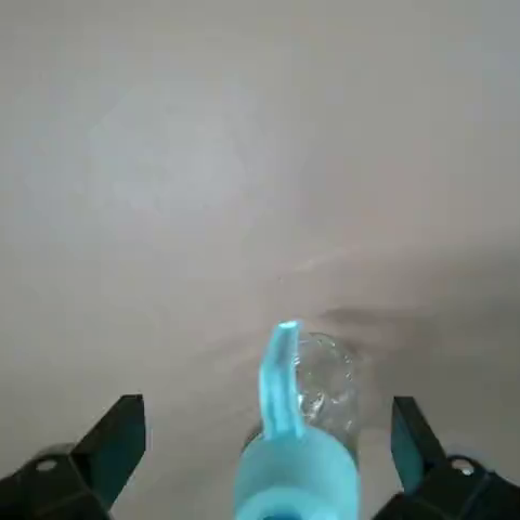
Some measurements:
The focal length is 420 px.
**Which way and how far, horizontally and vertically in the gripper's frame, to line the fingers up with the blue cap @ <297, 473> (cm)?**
right by 1.0 cm and down by 4.8 cm

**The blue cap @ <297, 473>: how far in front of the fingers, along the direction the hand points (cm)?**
2.9 cm

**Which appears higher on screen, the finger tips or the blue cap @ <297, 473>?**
the finger tips

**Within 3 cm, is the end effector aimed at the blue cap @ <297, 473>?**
nope

